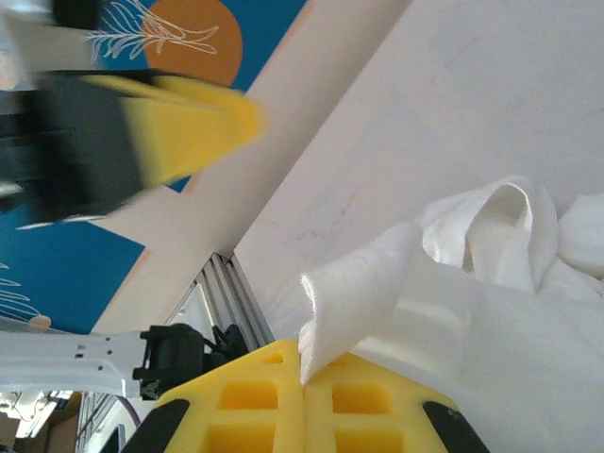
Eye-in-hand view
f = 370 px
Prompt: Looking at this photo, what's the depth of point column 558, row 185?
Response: approx. 31.6 cm

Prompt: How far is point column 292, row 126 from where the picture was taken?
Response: approx. 70.1 cm

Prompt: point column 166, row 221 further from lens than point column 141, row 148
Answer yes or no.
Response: yes

